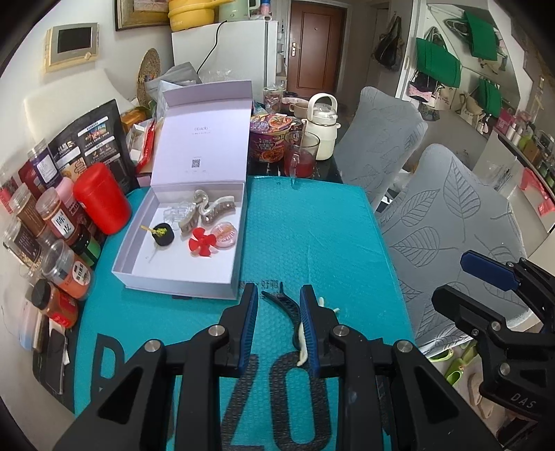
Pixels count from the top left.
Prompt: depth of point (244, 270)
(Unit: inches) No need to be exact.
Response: 14 inches

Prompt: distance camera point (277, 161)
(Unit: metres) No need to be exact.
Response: 0.58 metres

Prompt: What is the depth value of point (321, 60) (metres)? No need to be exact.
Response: 2.70 metres

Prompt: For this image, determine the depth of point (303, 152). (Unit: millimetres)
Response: 450 millimetres

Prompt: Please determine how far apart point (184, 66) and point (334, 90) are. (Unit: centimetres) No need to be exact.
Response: 364 centimetres

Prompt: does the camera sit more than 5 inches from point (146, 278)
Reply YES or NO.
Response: YES

